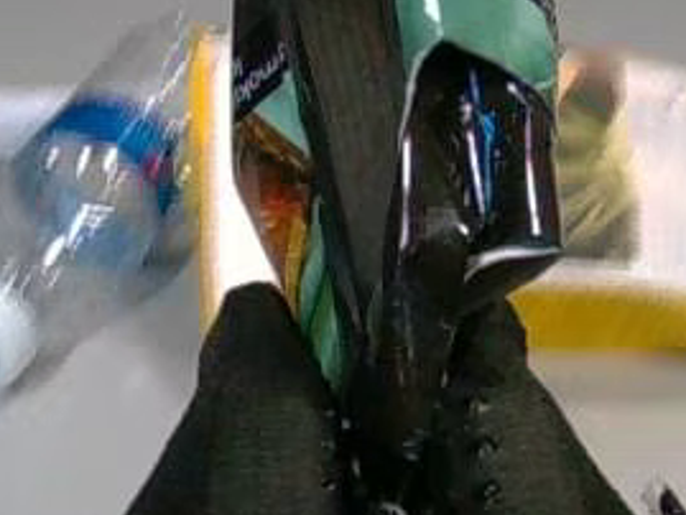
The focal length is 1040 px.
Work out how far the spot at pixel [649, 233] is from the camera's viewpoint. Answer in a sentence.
In this image, the depth of the spot at pixel [649, 233] is roughly 285mm.
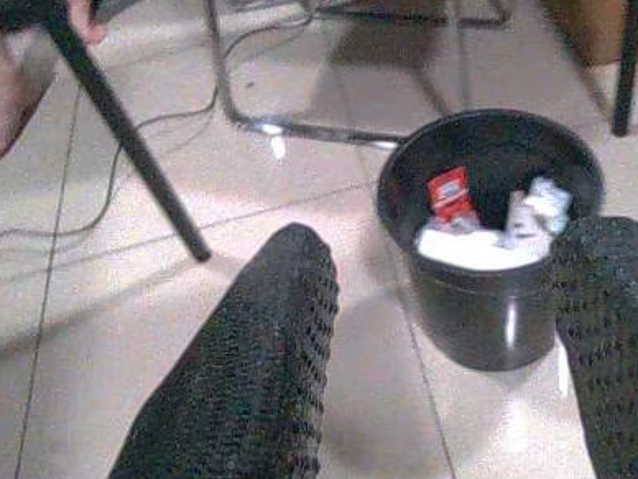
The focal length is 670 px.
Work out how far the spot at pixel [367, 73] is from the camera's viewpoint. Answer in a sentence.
In this image, the depth of the spot at pixel [367, 73] is roughly 1217mm.
